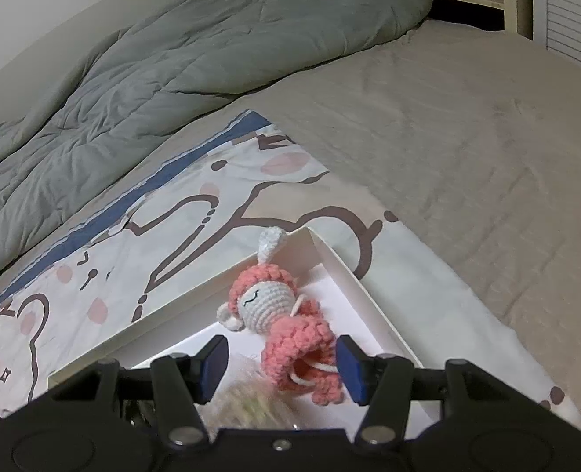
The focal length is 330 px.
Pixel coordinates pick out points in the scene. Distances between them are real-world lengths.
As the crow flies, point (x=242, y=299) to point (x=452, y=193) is 26cm.
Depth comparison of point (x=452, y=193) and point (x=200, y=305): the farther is point (x=452, y=193).
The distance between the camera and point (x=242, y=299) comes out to 24cm.
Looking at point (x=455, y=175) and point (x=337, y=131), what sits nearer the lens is point (x=455, y=175).
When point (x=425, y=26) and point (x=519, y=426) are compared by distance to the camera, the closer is point (x=519, y=426).
